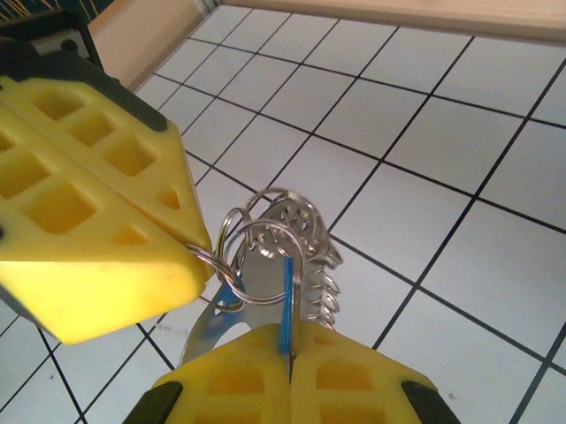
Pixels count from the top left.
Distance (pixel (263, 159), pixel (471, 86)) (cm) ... 25.0
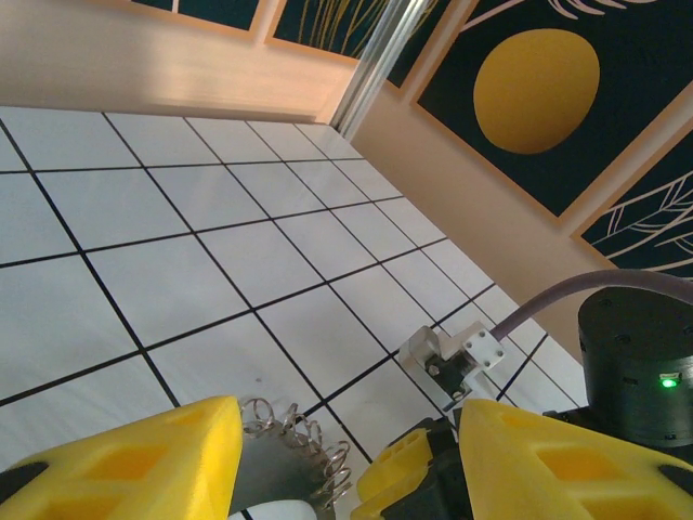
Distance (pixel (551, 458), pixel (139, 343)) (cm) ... 29.3
